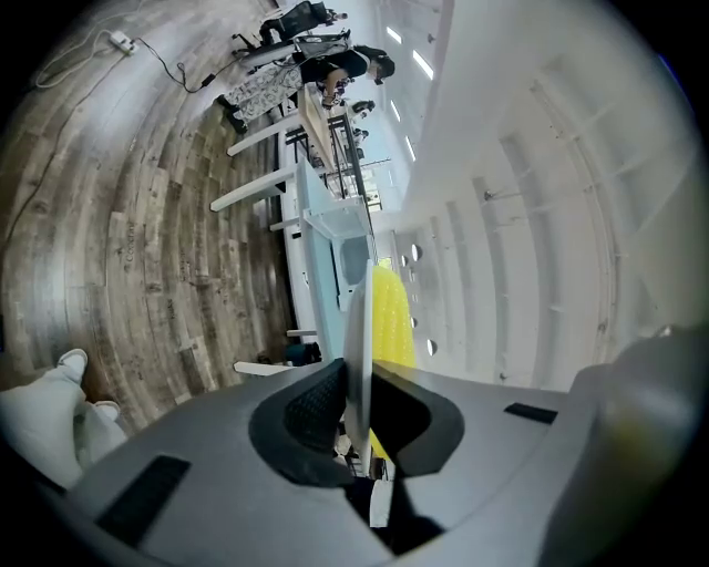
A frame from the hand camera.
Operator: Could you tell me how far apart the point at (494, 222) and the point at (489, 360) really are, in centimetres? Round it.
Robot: My estimate is 365 cm.
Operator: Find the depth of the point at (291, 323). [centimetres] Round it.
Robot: The point at (291, 323) sits about 176 cm away.
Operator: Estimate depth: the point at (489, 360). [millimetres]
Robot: Around 3641 mm.
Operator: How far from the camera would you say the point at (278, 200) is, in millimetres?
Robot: It's 1791 mm away.
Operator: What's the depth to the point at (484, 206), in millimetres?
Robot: The camera is 3214 mm from the point at (484, 206).
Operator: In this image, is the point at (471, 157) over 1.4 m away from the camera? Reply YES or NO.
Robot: YES
